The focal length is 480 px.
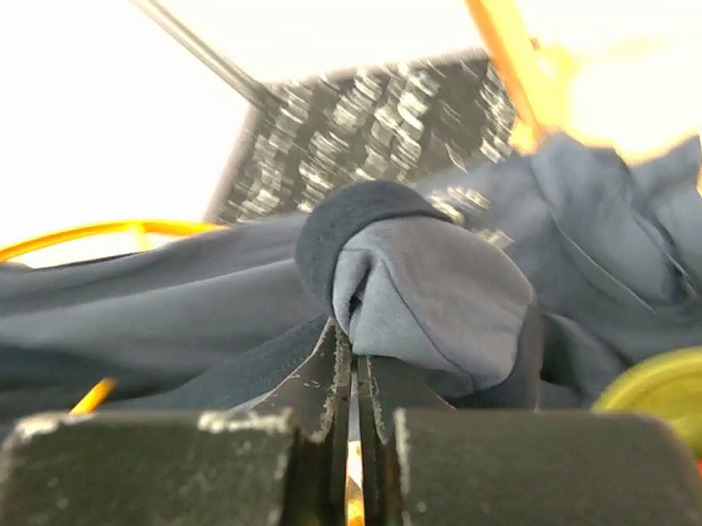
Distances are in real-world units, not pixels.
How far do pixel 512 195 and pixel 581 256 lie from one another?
0.091 meters

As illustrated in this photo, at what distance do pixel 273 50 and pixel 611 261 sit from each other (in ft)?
2.193

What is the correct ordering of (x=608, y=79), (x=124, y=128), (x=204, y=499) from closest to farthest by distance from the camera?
(x=204, y=499), (x=608, y=79), (x=124, y=128)

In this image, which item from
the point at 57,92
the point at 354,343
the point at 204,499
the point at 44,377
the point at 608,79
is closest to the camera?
the point at 204,499

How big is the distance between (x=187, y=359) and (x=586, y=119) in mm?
503

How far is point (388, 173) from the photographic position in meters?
0.687

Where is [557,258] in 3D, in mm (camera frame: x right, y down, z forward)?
(184, -4, 422)

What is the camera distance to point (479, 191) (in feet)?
1.582

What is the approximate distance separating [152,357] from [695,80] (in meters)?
0.564

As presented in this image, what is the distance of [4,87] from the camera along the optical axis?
25.85 inches

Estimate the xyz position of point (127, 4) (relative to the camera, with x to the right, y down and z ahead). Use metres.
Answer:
(-0.355, -0.410, 0.763)

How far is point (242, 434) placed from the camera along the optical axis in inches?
1.33

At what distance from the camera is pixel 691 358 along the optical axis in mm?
264

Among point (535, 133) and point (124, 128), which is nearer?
point (535, 133)

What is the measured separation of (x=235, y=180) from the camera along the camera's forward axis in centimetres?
90.7

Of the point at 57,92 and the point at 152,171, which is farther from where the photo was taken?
the point at 152,171

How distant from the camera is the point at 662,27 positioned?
1.561 feet

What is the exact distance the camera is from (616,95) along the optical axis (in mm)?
525

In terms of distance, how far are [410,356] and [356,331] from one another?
14mm

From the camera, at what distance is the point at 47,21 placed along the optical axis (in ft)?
2.246

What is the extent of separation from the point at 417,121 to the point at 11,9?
0.573 metres

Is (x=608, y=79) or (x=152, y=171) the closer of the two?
(x=608, y=79)

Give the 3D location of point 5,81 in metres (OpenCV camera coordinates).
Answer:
(-0.470, -0.247, 0.657)
